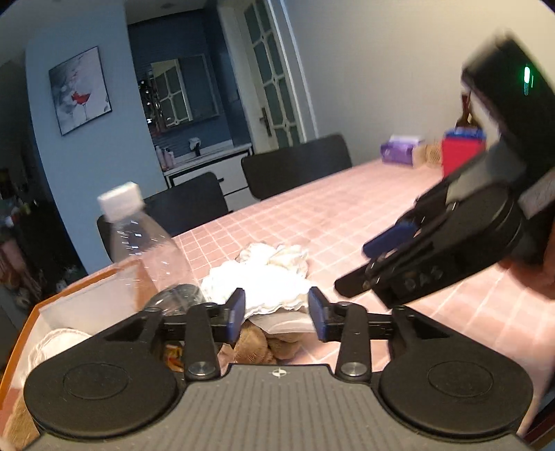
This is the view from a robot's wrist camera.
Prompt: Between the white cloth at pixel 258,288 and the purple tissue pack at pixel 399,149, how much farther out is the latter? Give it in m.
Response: 0.528

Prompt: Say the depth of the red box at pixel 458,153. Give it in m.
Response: 0.549

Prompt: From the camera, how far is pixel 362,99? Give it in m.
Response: 0.963

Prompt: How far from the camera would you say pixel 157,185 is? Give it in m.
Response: 1.755

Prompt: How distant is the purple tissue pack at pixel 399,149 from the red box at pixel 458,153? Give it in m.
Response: 0.267

